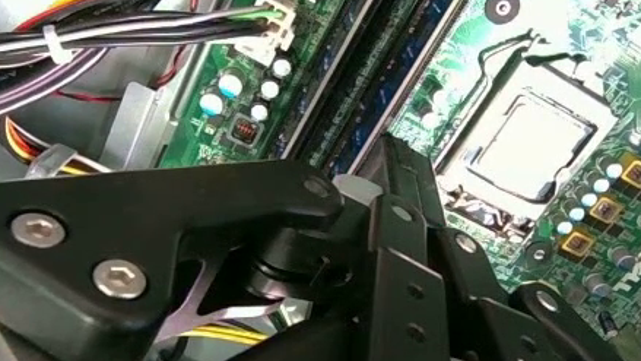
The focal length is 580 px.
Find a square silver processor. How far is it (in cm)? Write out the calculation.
Position in the image: (536, 127)
Opposite edges: (481, 201), (573, 82)
Size in pixels = √((573 - 481)² + (201 - 82)²) = 150 px
Actual size ≈ 5.5 cm
Depth = focal length · actual size / size in pixels = 580 · 5.5 / 150 = 21.3 cm
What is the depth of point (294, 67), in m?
0.19
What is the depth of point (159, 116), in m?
0.22
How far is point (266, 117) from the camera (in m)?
0.20
